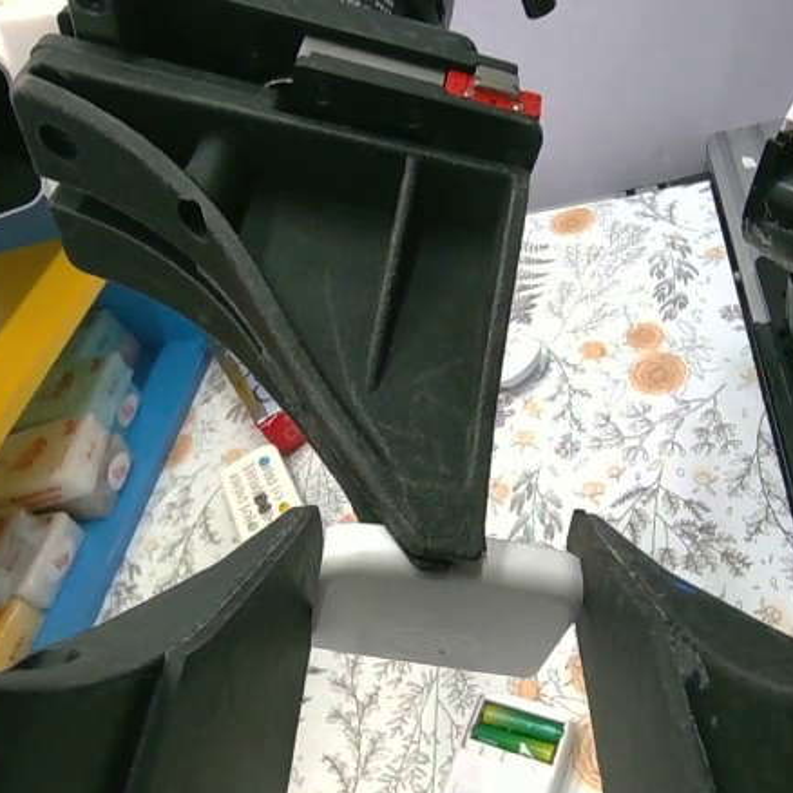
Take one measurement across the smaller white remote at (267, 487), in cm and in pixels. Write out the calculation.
True size ≈ 4.9 cm
Edges: (229, 504), (290, 477)
Size in the image = sqrt((290 - 229)^2 + (504 - 477)^2) = 67 px
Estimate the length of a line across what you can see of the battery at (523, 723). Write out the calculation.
True size ≈ 4.2 cm
Edges: (482, 710), (560, 735)
Size in the image = sqrt((560 - 482)^2 + (735 - 710)^2) = 82 px
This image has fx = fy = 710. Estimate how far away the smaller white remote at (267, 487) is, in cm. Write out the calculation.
Distance from the camera = focal length * true size / size in the image = 710 * 4.9 / 67 = 51.9 cm
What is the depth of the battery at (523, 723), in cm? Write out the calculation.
Distance from the camera = focal length * true size / size in the image = 710 * 4.2 / 82 = 36.4 cm
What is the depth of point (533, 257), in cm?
63.2
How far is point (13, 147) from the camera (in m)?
0.173
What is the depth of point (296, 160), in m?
0.141
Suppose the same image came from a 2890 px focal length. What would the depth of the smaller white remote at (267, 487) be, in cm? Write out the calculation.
Distance from the camera = focal length * true size / size in the image = 2890 * 4.9 / 67 = 211.4 cm
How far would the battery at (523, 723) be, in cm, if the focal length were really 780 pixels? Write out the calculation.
Distance from the camera = focal length * true size / size in the image = 780 * 4.2 / 82 = 40.0 cm
